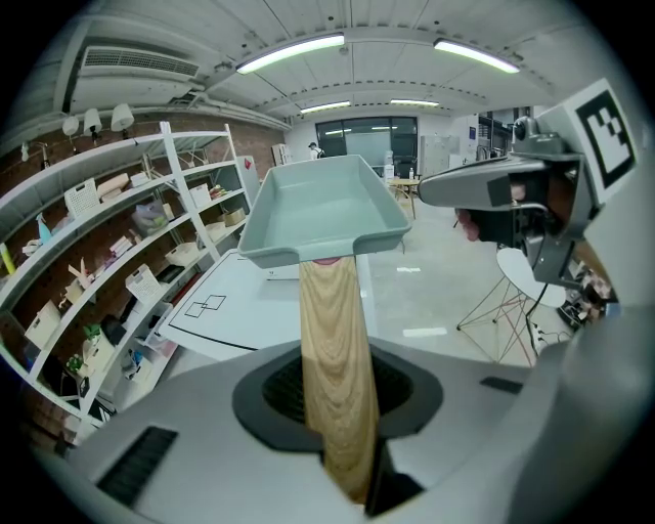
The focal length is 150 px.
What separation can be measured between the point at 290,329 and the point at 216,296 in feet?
1.260

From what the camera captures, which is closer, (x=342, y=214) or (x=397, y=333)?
(x=342, y=214)

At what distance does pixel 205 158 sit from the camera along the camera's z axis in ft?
5.965

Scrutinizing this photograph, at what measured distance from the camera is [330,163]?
194 mm

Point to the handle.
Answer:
(332,348)

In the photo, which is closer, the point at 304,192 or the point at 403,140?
the point at 304,192

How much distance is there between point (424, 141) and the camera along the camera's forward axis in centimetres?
386.5

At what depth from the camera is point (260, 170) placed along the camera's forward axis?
351.4 centimetres

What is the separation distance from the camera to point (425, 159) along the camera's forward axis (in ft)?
13.598

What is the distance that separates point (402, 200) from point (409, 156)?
2.410 m

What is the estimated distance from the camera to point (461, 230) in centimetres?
224.2

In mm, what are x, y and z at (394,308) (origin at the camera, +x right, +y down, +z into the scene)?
(611, 442, 1368)

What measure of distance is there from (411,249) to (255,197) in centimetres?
271.0

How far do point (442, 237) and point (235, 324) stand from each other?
2800mm

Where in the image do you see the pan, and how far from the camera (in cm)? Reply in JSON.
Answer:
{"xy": [322, 210], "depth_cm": 17.3}

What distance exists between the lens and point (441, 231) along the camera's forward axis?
2.314m

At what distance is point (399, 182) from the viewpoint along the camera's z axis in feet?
8.238

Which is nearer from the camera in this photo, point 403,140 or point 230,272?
point 230,272

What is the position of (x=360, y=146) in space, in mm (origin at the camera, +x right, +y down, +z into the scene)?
(1070, -4008, 4593)
